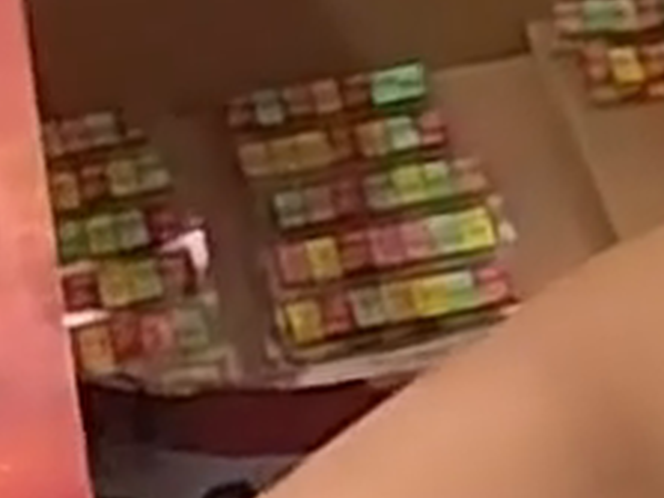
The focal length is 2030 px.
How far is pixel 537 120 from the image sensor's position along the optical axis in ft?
3.855

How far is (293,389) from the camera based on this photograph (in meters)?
0.794

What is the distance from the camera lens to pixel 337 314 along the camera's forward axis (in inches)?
43.34

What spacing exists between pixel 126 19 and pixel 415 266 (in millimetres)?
207

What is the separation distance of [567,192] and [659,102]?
0.254ft

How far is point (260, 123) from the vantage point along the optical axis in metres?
1.180

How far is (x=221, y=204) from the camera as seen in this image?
1144 mm

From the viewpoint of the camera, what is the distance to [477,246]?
1125 mm

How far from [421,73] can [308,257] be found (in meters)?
0.147

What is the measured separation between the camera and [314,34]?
3.833ft

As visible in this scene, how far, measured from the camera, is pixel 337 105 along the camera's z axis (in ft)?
3.912

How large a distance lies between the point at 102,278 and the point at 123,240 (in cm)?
3.0

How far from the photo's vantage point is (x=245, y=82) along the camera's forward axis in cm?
117.9

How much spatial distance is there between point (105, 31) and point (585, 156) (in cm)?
27.8

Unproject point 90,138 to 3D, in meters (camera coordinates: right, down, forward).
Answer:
(-0.138, -0.063, 1.161)

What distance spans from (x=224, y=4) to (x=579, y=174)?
0.218m

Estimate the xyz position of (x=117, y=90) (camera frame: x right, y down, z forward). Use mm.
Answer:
(-121, -90, 1151)

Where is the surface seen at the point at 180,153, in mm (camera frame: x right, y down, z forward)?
(-87, -55, 1167)
